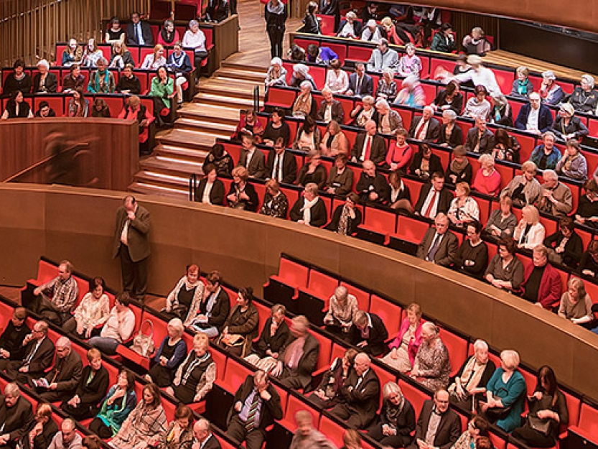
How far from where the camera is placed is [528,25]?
12911 millimetres

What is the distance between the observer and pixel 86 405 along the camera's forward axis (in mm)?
6642

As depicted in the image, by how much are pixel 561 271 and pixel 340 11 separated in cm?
798

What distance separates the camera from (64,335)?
712 centimetres

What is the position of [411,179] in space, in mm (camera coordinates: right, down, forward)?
(888, -351, 8675)

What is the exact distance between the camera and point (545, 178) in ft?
26.7

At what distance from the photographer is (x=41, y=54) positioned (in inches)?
501

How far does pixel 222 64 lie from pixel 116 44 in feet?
4.64

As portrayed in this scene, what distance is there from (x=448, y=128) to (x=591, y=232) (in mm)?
2181

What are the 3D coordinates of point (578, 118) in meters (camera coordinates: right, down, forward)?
(2.41, -0.92, 9.57)

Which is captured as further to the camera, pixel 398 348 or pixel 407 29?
pixel 407 29

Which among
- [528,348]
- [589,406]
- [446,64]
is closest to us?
[589,406]

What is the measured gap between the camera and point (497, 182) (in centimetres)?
864

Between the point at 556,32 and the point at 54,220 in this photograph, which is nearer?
the point at 54,220

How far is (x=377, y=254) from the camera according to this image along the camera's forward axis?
7.73 metres

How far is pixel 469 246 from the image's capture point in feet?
24.9

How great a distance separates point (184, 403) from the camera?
6.64 metres

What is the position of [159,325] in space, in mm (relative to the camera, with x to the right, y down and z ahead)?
(-936, 676, 7316)

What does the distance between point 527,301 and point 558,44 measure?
6.32 m

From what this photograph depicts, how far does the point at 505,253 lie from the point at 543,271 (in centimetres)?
27

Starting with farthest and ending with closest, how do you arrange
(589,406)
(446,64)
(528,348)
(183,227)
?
(446,64)
(183,227)
(528,348)
(589,406)

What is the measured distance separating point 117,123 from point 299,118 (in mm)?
1646

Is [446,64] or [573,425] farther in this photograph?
[446,64]
